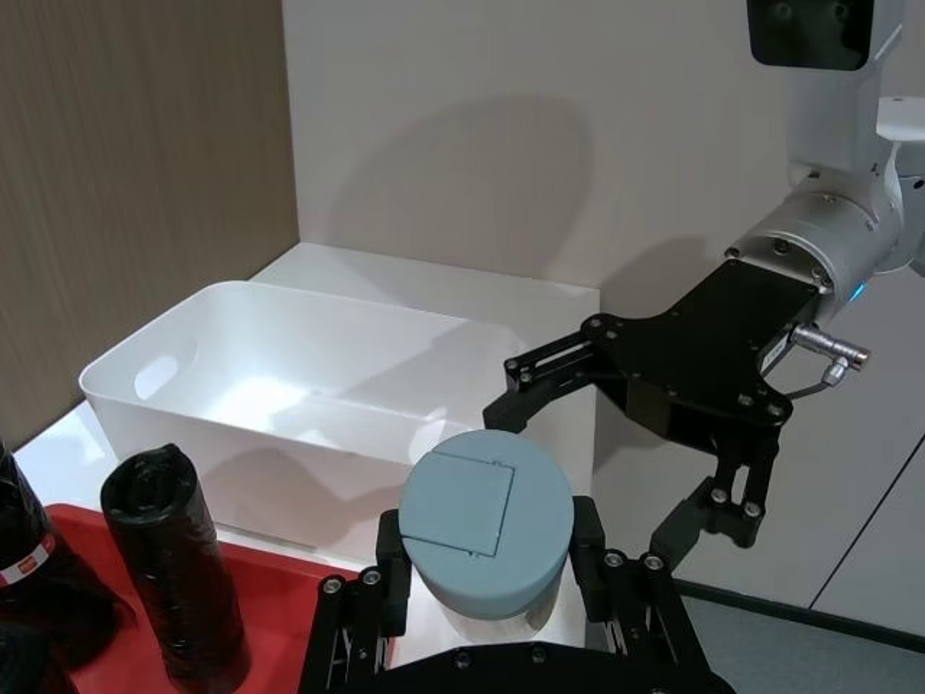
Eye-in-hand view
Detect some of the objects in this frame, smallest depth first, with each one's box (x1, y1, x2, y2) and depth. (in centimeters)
1. black plastic bag roll: [101, 444, 250, 694]; 24.7 cm
2. black plastic bag roll: [0, 442, 119, 669]; 30.1 cm
3. red tray: [48, 505, 356, 694]; 34.3 cm
4. white plastic bin: [79, 282, 525, 560]; 55.6 cm

